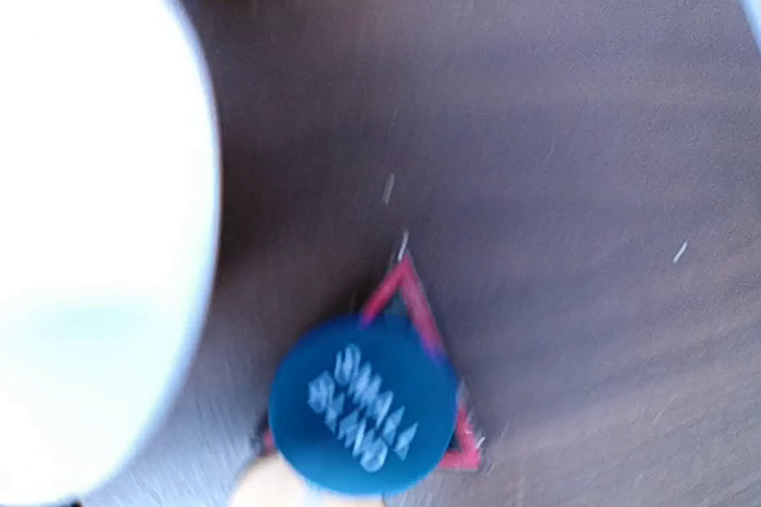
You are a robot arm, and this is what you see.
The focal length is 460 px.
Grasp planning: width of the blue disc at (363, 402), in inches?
about 1.9 in

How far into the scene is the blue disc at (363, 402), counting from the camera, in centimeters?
about 11.3 cm

